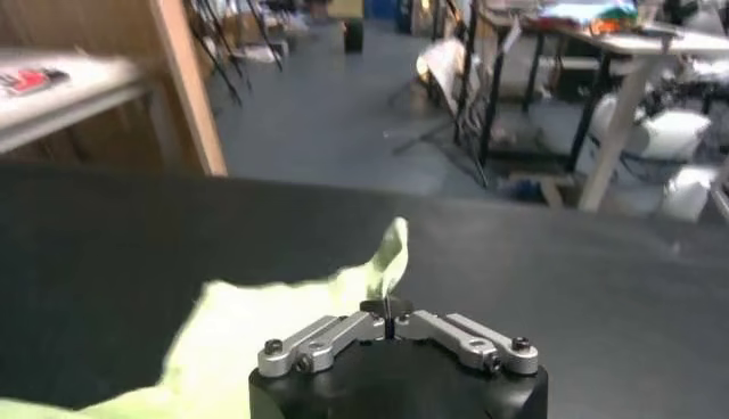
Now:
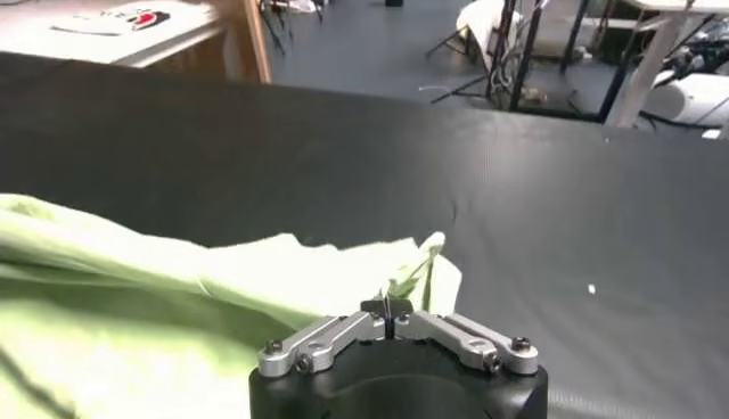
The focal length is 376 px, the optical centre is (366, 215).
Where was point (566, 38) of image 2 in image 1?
[526, 79]
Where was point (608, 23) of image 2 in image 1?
[563, 61]
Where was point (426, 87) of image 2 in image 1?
[391, 133]
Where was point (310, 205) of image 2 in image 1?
out of view
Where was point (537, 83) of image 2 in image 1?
[503, 124]
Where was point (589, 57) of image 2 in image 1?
[549, 96]
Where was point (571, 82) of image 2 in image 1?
[535, 120]
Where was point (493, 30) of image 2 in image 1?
[457, 75]
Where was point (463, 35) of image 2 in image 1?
[424, 80]
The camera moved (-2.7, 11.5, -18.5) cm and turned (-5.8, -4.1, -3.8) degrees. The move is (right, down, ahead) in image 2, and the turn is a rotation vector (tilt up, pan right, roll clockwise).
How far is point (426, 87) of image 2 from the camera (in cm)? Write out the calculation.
In image 1: (391, 133)
Lens distortion: small
Corrected for the turn = (391, 133) rotated by (5.8, 4.1, 3.8) degrees = (426, 94)
Parallax in y = 94 - 87 = 7 px, too small to triangulate
Depth by eye ≈ 264.5 cm
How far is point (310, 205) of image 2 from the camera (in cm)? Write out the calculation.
In image 1: out of view, so can't triangulate
Depth by eye ≈ 38.5 cm
